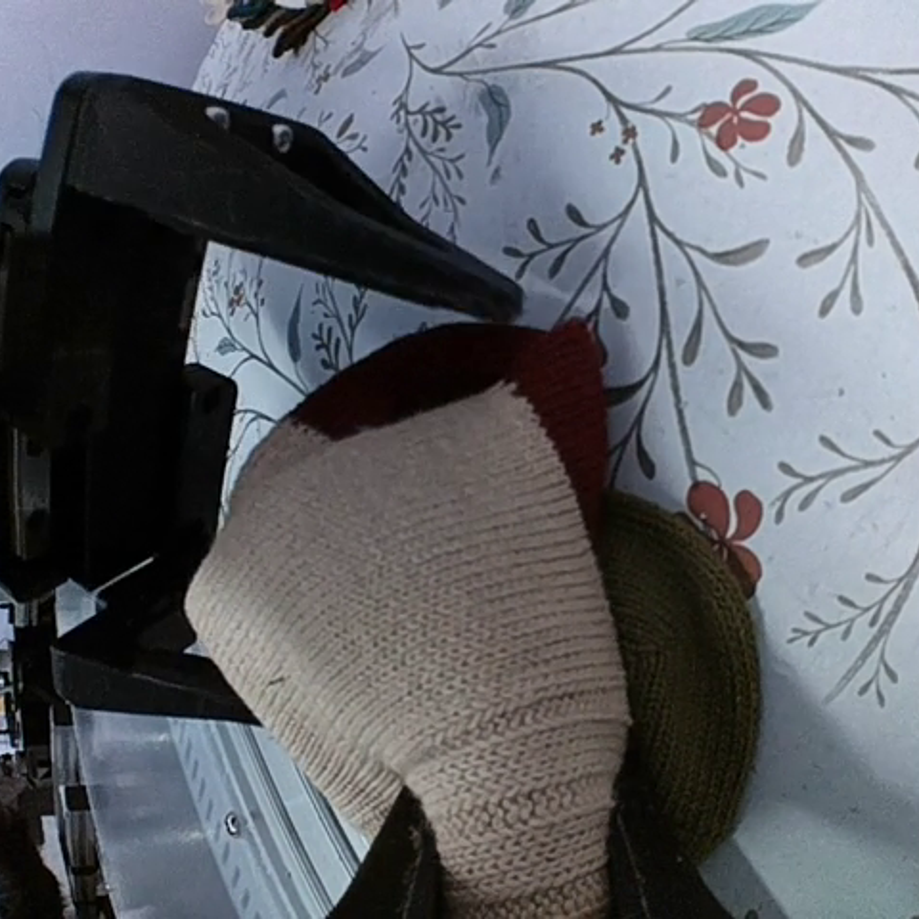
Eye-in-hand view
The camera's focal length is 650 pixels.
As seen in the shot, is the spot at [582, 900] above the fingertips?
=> No.
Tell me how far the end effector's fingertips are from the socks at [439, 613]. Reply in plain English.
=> The gap from the gripper tips to the socks at [439, 613] is around 1.5 inches.
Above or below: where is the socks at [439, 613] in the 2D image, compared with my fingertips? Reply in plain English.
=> The socks at [439, 613] appears above the fingertips in the 2D image.
